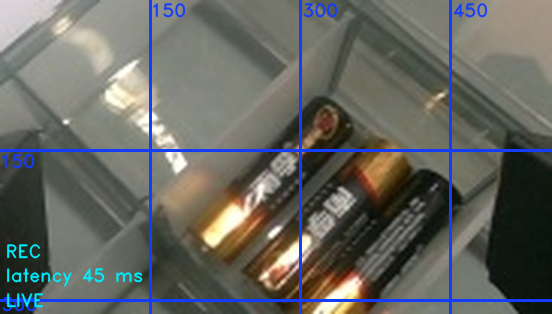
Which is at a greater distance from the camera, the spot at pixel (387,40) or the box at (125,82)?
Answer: box at (125,82)
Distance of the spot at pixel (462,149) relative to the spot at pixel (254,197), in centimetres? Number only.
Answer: 6.1
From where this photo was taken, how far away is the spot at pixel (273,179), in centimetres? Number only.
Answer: 16.1
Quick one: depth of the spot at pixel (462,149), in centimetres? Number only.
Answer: 18.3
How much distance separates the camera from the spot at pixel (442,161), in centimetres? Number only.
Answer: 18.2
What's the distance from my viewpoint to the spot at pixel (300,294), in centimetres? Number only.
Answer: 15.3
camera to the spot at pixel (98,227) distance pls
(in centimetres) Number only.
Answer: 16.9
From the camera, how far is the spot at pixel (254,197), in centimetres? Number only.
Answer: 15.9
